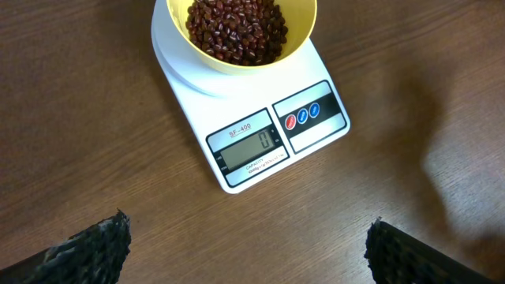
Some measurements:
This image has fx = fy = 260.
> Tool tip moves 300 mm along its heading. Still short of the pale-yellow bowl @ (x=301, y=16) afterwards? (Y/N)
N
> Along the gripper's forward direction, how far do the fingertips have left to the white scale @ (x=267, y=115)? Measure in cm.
17.0
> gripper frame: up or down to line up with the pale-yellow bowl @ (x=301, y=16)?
up
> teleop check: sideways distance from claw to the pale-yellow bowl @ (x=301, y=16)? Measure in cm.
4.3 to the right
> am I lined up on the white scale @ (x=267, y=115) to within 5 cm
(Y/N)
Y
